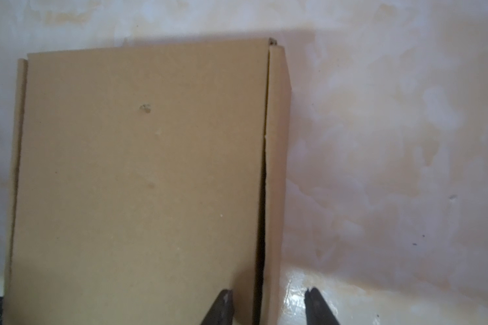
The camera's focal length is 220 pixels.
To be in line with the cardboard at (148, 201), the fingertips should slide 5.7 cm to the left.
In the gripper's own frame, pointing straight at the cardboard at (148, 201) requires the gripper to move up.
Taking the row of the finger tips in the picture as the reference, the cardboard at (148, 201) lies above it.
